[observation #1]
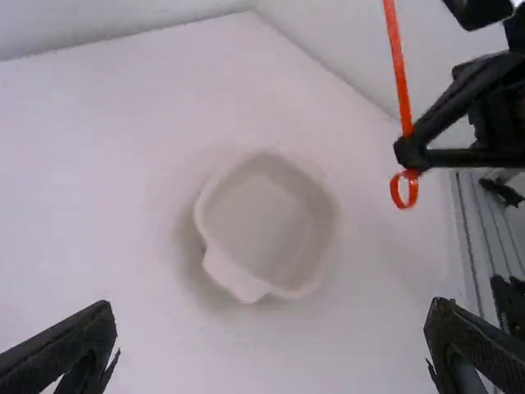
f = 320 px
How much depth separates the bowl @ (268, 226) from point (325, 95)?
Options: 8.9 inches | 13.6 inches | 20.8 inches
13.6 inches

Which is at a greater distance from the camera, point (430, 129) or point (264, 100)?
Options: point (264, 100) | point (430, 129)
point (264, 100)

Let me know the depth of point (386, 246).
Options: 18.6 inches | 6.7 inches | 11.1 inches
18.6 inches

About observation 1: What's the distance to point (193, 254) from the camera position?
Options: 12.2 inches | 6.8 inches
12.2 inches

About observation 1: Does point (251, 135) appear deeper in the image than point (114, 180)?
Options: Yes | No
Yes

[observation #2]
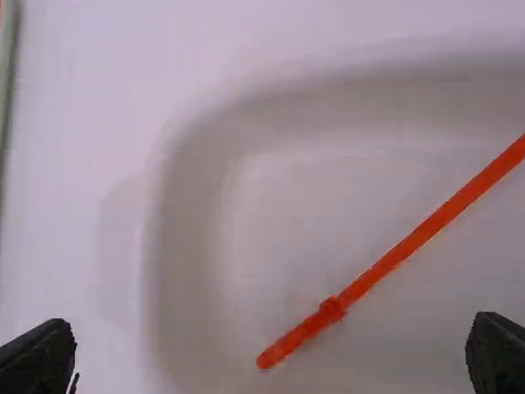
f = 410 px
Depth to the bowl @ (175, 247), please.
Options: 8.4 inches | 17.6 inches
8.4 inches

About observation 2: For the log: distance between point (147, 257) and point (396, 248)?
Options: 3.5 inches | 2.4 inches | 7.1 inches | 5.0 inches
5.0 inches

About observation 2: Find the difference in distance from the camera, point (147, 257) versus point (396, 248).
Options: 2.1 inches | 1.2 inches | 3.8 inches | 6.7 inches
2.1 inches

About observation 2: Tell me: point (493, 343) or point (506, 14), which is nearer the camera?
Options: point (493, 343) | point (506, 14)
point (493, 343)

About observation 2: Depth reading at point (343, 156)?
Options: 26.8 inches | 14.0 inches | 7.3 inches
7.3 inches

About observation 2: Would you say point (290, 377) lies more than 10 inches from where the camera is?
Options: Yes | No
No

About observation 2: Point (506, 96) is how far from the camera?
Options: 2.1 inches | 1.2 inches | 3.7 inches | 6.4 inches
6.4 inches

